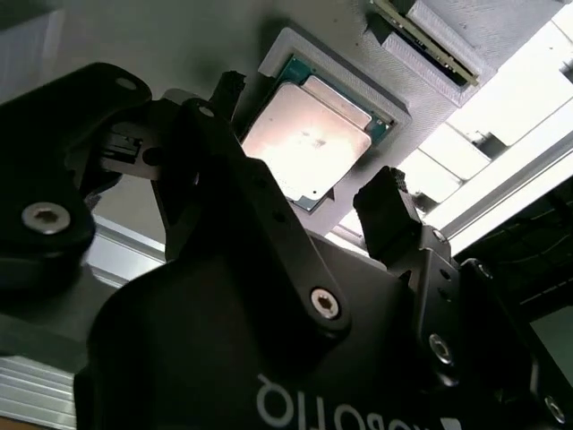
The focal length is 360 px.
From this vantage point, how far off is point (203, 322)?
0.063 meters.
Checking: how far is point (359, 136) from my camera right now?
0.140 meters.
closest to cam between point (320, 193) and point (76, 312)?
Point (76, 312).
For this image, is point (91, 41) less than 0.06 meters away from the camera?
No.
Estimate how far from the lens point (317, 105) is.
0.132 meters.
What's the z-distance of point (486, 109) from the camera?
0.150 meters.
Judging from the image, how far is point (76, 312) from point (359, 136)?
0.113 meters.
